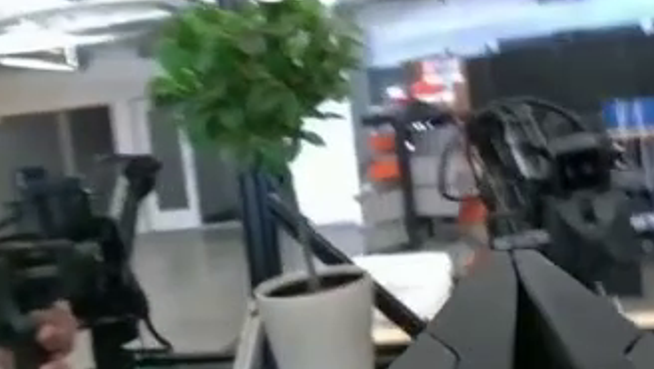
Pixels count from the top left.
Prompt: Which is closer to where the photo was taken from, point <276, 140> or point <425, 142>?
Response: Point <276, 140>

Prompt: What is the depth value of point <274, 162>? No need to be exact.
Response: About 26in

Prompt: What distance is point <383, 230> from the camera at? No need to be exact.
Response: About 114in

